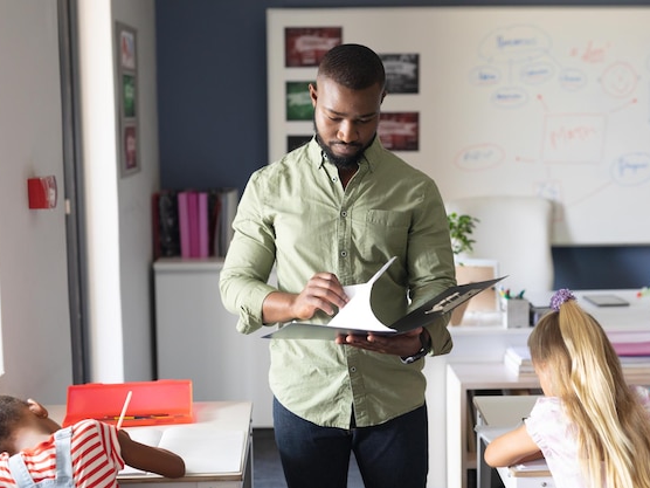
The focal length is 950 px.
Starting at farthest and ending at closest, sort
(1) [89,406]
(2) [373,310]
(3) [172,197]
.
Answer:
(3) [172,197]
(1) [89,406]
(2) [373,310]

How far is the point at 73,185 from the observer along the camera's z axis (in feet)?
11.5

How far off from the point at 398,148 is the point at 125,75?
1.40 meters

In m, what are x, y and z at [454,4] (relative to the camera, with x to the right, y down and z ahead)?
(0.63, -1.16, 4.61)

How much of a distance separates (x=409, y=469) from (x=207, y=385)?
240cm

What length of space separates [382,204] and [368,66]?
0.28m

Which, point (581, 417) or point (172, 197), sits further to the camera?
point (172, 197)

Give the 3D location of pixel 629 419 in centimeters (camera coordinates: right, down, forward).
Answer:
(64, 37, 199)

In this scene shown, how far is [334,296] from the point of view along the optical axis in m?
1.74

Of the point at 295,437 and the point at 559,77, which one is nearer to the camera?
the point at 295,437

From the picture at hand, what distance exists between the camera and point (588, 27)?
4502 mm

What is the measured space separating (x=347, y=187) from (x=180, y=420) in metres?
0.81

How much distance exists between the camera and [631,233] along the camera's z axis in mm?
4653

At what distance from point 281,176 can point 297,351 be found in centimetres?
37

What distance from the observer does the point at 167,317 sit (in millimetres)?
4210

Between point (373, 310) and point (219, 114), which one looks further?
point (219, 114)

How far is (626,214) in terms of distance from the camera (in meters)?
4.63

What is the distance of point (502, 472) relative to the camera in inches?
88.8

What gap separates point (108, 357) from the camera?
363 centimetres

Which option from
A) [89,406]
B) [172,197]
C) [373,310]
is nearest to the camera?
[373,310]

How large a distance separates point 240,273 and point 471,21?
290 cm

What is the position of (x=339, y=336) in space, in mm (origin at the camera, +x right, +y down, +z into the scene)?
(27, 169, 1743)

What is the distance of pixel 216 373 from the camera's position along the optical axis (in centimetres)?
425
